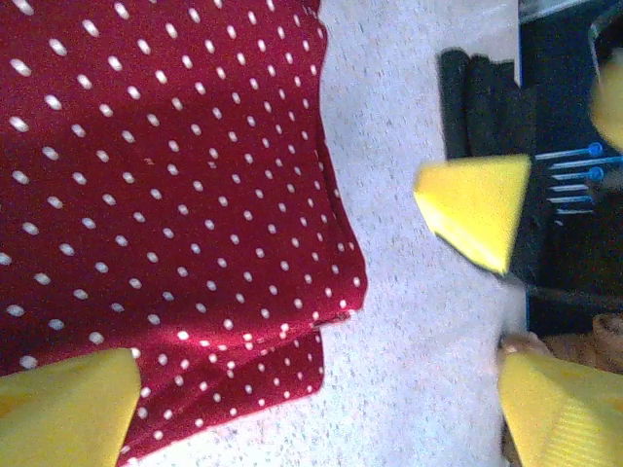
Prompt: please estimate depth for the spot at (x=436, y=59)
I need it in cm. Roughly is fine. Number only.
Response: 38

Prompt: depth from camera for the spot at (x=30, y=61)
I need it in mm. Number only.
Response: 117

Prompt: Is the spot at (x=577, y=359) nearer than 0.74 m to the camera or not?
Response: Yes.

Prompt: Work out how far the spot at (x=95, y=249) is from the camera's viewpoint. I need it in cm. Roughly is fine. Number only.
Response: 13

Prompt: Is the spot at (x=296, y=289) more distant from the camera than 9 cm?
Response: Yes.

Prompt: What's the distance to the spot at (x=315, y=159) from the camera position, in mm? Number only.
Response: 199

